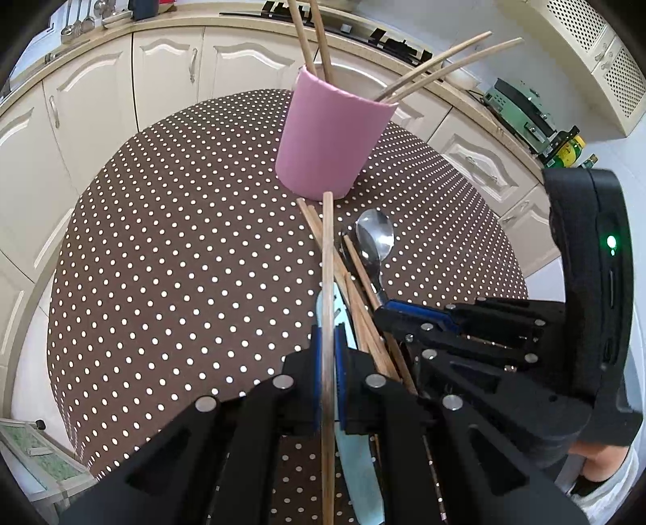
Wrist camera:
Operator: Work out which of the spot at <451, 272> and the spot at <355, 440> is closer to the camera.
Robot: spot at <355, 440>
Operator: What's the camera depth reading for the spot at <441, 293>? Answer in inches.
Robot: 8.6
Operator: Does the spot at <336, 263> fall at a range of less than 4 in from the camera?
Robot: no
